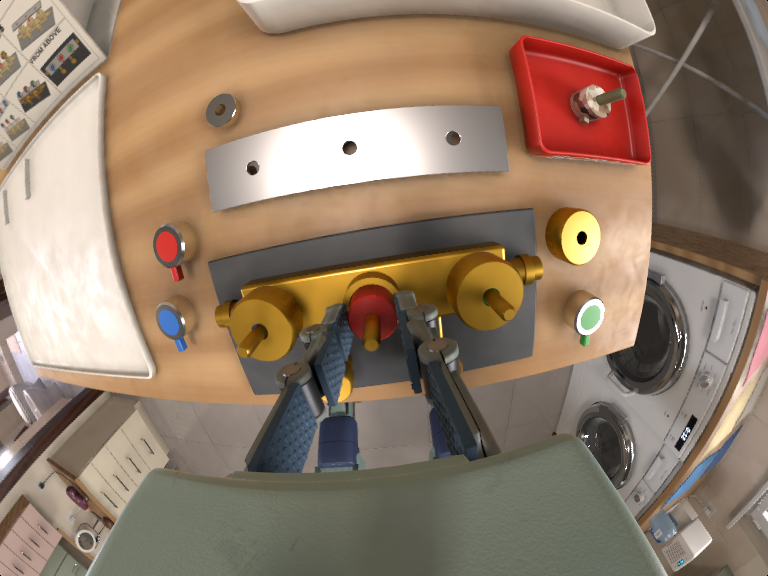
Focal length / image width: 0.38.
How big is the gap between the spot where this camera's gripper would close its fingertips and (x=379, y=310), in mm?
14

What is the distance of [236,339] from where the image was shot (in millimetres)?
190

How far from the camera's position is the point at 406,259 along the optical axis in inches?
8.36

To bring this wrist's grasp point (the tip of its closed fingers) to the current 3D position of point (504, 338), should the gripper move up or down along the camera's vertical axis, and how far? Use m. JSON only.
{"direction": "down", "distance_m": 0.025}

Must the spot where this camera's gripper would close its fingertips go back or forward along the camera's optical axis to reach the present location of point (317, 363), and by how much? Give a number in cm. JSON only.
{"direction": "back", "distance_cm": 5.2}

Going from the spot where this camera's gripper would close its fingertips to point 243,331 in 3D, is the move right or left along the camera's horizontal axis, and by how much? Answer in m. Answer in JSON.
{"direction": "left", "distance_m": 0.093}

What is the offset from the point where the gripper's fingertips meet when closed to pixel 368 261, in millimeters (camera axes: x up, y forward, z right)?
(44, 54, -5)

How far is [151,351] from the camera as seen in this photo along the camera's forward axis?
0.272 meters

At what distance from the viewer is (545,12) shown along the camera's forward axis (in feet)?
0.467

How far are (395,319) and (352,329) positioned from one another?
1.11 inches

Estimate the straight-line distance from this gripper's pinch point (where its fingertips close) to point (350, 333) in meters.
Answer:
0.020

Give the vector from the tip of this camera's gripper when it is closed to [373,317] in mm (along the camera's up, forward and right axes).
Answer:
(6, 2, 1)

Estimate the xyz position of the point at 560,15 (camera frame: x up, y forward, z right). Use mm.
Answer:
(246, 141, 159)

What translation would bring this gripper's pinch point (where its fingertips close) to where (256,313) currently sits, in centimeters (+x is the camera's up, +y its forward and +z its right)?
(0.6, 1.5, -8.0)

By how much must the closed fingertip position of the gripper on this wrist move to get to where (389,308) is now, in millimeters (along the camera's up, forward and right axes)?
(11, 9, 10)

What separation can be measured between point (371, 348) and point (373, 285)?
0.186 feet

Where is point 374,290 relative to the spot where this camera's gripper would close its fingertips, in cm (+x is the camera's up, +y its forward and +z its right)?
(2.2, 1.6, 0.1)

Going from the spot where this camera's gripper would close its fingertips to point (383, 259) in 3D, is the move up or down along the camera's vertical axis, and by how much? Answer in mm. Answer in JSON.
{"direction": "up", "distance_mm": 46}

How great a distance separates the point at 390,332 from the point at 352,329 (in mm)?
24

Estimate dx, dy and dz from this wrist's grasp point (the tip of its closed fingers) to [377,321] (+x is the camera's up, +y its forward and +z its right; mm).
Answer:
(4, -1, 3)
